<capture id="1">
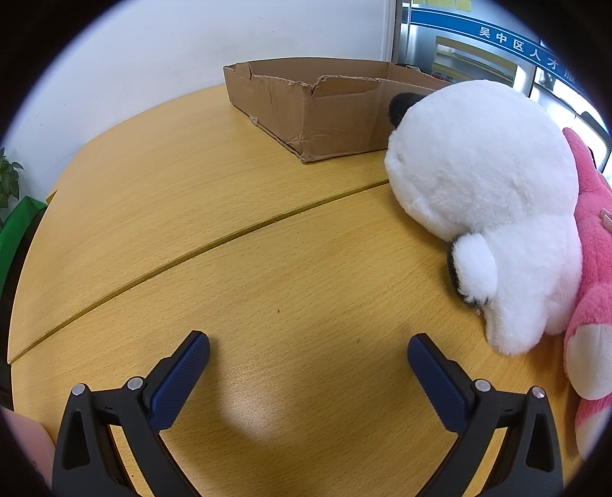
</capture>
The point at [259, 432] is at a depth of 0.09 meters.
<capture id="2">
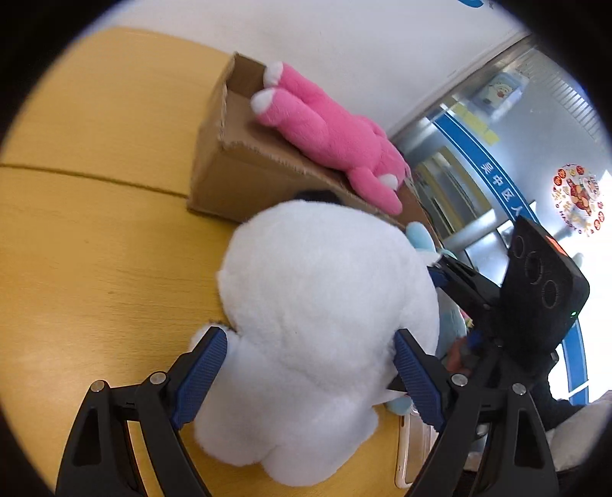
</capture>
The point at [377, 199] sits 0.40 meters from the camera.
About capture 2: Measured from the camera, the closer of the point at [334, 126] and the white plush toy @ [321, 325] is the white plush toy @ [321, 325].
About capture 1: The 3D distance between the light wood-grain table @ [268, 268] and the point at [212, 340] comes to 0.06 meters.
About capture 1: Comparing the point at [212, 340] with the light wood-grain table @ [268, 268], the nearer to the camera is the point at [212, 340].
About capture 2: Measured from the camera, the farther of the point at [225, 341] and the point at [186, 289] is the point at [186, 289].
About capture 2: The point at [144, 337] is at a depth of 0.12 meters.
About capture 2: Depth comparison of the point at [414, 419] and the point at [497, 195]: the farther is the point at [497, 195].
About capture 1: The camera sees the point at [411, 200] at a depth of 0.14 meters.
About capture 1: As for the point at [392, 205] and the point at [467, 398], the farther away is the point at [392, 205].
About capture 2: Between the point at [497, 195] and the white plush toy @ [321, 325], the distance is 1.01 meters.
